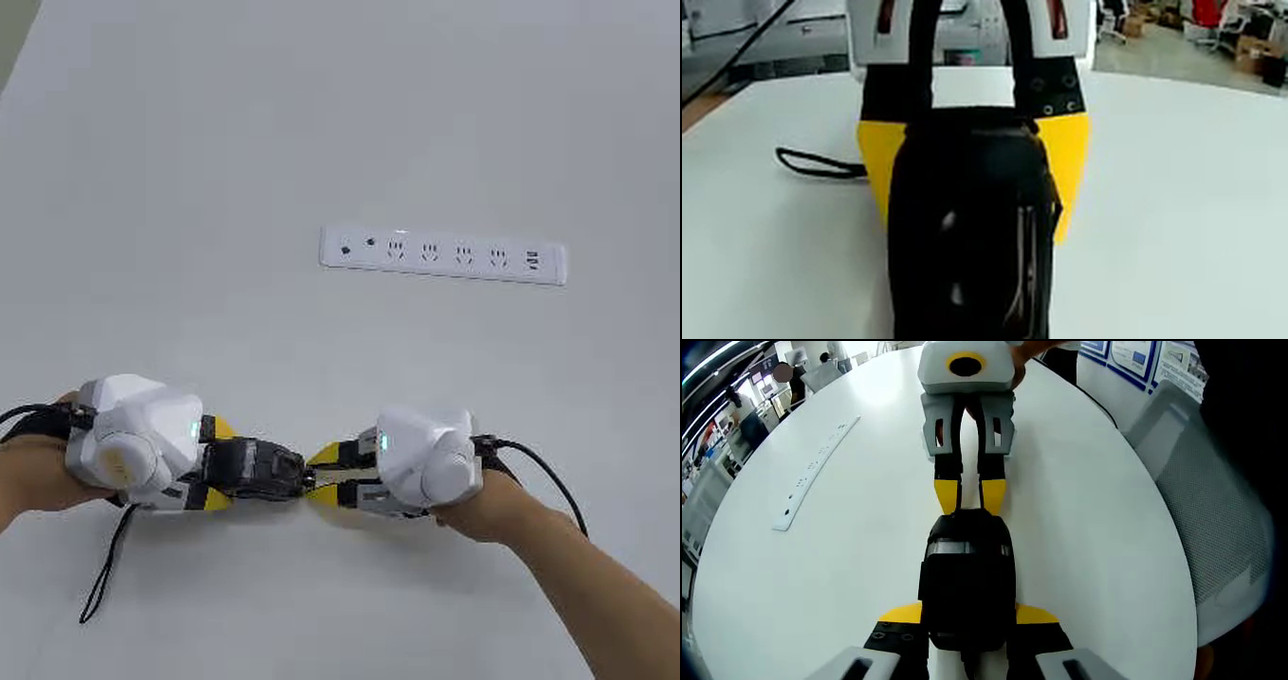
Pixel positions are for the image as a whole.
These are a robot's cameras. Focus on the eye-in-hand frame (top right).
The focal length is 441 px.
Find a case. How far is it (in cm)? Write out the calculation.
Location: (974, 248)
Edge pixels: (888, 271), (1051, 271)
Size in the image = 1051 − 888 = 163 px
Actual size ≈ 4.1 cm
Distance from the camera = focal length × actual size ÷ size in the image = 441 × 4.1 ÷ 163 = 11.1 cm
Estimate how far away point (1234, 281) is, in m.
0.193
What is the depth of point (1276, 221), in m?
0.237
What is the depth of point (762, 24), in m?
0.938
